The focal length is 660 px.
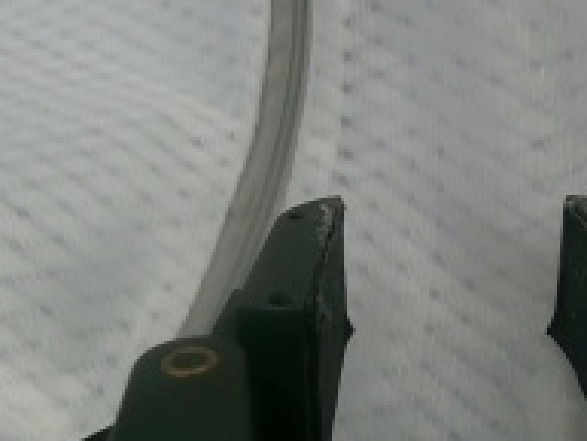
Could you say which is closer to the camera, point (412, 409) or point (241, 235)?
point (412, 409)

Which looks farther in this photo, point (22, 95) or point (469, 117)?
point (22, 95)

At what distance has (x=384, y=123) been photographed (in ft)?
0.437

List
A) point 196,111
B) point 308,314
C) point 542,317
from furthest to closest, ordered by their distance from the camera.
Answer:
point 196,111
point 542,317
point 308,314

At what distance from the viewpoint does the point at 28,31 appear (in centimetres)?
19.7

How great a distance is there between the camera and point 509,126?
11.2cm

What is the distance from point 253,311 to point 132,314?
9.4 cm

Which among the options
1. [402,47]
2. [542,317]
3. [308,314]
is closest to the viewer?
[308,314]

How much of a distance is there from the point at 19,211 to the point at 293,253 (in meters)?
0.112

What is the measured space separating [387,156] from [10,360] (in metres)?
0.104

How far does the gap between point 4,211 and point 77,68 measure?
0.042 m

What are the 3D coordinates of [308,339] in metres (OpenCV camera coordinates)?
(0.002, 0.013, 0.072)

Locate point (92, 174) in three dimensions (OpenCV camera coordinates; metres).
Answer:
(-0.048, -0.011, 0.174)

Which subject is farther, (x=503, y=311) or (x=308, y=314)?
(x=503, y=311)

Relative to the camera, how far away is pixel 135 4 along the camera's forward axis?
186 mm

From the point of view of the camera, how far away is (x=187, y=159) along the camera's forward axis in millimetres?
165

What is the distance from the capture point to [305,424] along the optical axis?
73mm

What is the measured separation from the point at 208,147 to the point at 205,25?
0.034 meters

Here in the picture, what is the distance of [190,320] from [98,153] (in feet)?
0.183

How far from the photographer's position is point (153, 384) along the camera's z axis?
2.71 inches

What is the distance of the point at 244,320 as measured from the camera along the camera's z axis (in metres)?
0.073

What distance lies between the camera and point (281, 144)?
0.488ft

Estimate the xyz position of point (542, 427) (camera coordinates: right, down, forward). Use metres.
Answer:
(0.038, 0.032, 0.096)
